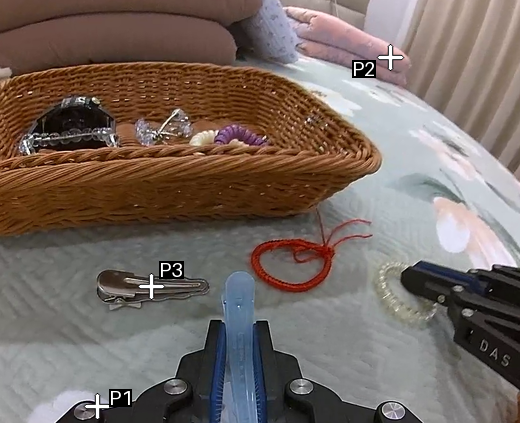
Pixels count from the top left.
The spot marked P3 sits 13.2 centimetres from the camera.
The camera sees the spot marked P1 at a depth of 5.5 centimetres.
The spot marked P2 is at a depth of 120.9 centimetres.
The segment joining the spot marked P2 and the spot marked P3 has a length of 151.4 centimetres.
